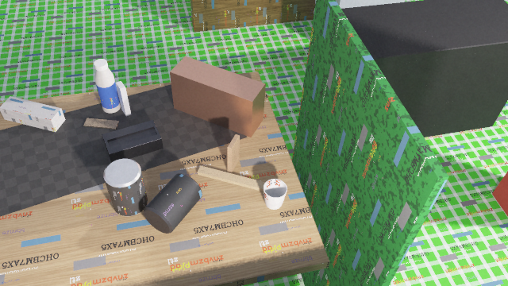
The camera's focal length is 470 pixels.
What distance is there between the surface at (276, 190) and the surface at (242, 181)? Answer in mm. 82 mm.
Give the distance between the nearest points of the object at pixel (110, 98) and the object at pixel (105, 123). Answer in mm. 27 mm.
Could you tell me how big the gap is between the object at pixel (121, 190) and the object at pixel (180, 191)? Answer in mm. 22 mm.
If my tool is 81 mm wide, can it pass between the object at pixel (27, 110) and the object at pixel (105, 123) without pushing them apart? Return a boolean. False
